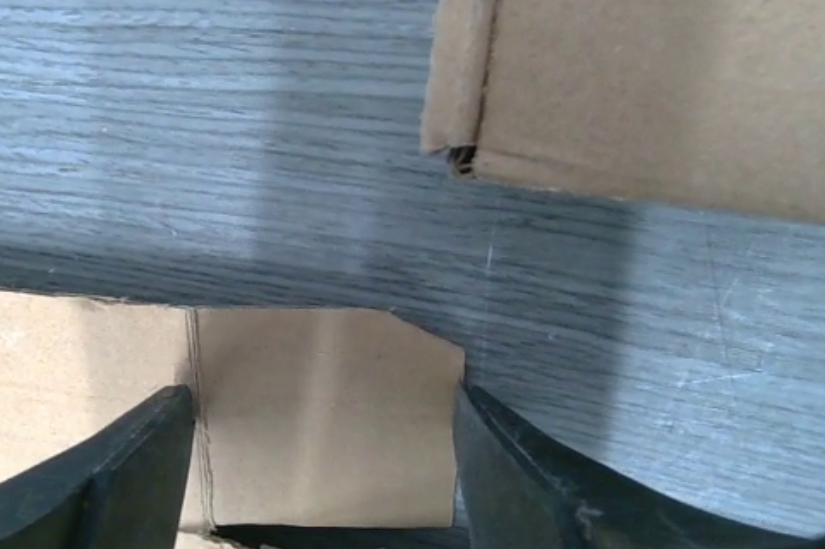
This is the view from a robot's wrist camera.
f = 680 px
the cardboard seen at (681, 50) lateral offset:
right 3.7 centimeters
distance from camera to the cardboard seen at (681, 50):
6.6 centimeters
